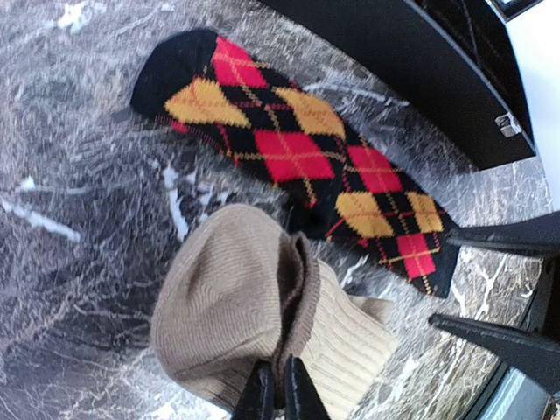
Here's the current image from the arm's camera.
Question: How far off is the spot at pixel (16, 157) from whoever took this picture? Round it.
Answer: 12 centimeters

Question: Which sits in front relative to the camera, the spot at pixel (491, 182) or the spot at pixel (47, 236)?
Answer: the spot at pixel (47, 236)

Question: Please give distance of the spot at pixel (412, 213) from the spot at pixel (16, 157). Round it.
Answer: 27 centimeters

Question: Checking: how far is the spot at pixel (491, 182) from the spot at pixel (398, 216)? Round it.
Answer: 21 centimeters

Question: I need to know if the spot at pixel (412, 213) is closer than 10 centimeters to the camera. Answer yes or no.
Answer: no

